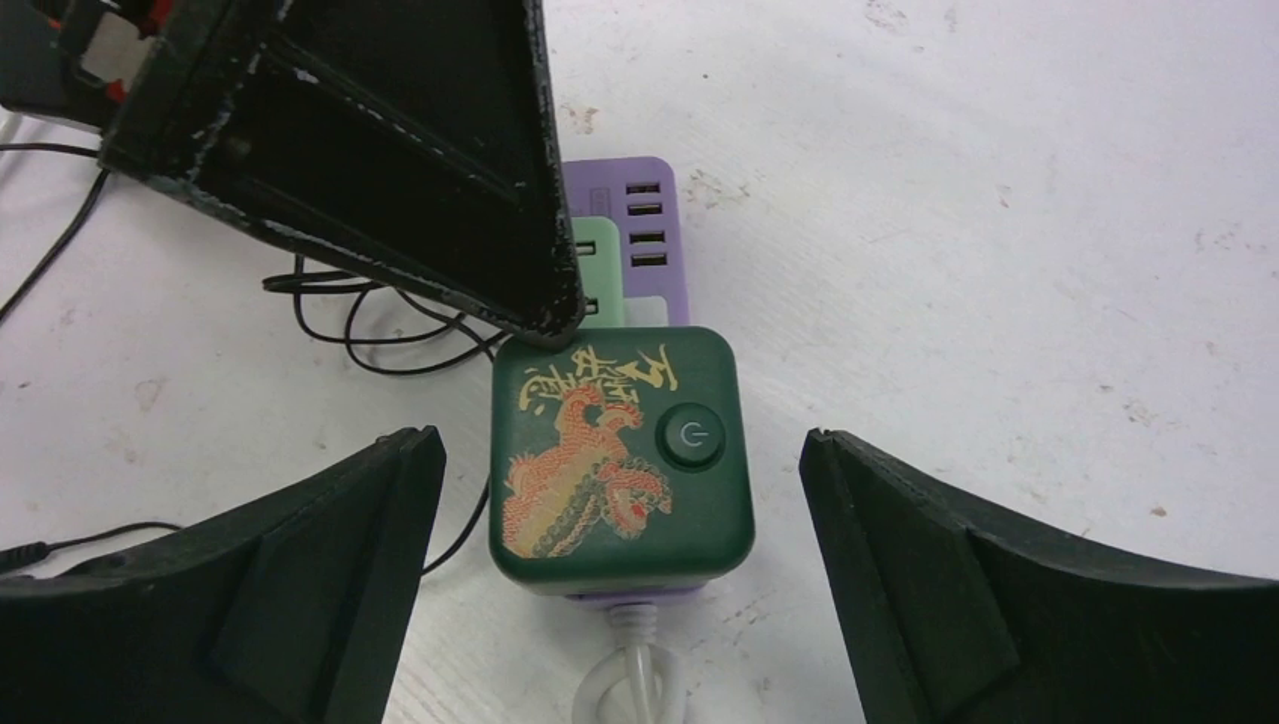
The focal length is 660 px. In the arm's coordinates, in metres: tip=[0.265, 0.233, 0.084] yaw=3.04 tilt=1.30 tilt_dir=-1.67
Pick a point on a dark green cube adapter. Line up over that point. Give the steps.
Dark green cube adapter: pixel (619, 512)
Where the gripper would land: (621, 441)
Gap right in the picture: about 0.000 m
Gap up in the picture: about -0.017 m
Picture right, in the arm's axes = (cos(yaw), sin(yaw)) = (cos(3.04), sin(3.04)) = (-0.995, 0.101)
Picture up, in the arm's axes = (-sin(yaw), cos(yaw)) = (-0.101, -0.995)
Move = gap right * picture right + gap up * picture up = 0.000 * (-0.995, 0.101) + (-0.017) * (-0.101, -0.995) = (0.002, 0.017) m
Goal = tip + move = (0.265, 0.233) + (0.002, 0.017) = (0.267, 0.250) m
Length of the move = sqrt(0.002^2 + 0.017^2) = 0.017 m
Already lined up (within 0.02 m)? 0.017 < 0.02, so yes
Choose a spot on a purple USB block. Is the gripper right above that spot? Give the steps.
Purple USB block: pixel (623, 189)
Where the gripper would land: (621, 441)
Gap right in the picture: about -0.002 m
Gap up in the picture: about 0.113 m
Picture right, in the arm's axes = (cos(yaw), sin(yaw)) = (cos(3.04), sin(3.04)) = (-0.995, 0.101)
Picture up, in the arm's axes = (-sin(yaw), cos(yaw)) = (-0.101, -0.995)
Move = gap right * picture right + gap up * picture up = -0.002 * (-0.995, 0.101) + 0.113 * (-0.101, -0.995) = (-0.009, -0.113) m
Goal = tip + move = (0.265, 0.233) + (-0.009, -0.113) = (0.256, 0.120) m
Length of the move = sqrt((-0.009)^2 + (-0.113)^2) = 0.113 m
Lined up (within 0.02 m)? 0.113 >= 0.02, so no
